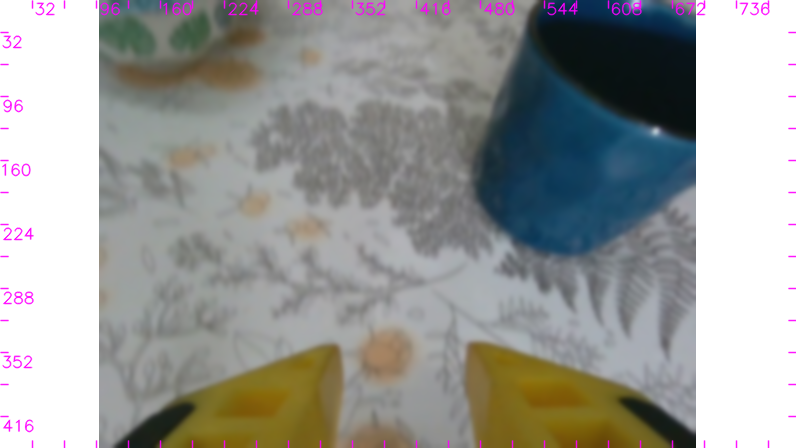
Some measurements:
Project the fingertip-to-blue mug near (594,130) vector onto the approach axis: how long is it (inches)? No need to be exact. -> 2
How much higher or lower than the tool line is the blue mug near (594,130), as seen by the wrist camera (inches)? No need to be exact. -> up by 2
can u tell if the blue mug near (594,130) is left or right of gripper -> right
